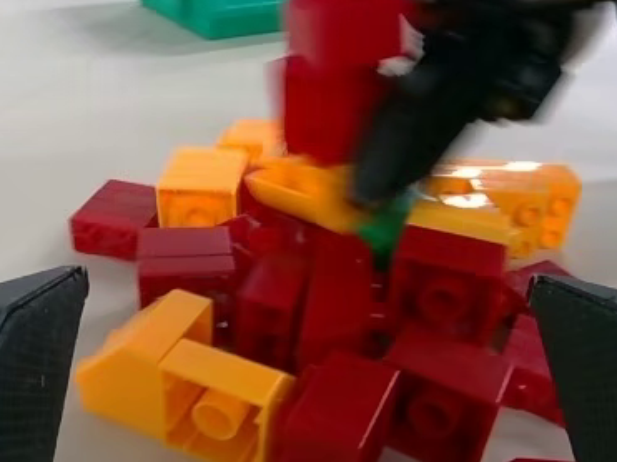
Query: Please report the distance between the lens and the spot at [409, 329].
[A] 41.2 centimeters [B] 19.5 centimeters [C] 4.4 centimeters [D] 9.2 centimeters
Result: B
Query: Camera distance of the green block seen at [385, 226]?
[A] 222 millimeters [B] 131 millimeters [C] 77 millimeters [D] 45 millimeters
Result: A
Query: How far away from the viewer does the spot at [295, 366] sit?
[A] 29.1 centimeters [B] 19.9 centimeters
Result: B
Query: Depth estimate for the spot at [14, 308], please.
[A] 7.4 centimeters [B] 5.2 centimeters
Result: A
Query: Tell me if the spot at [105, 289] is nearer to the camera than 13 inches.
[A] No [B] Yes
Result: B
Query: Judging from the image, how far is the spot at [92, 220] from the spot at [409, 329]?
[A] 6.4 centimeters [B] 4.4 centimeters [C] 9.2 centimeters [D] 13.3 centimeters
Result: D
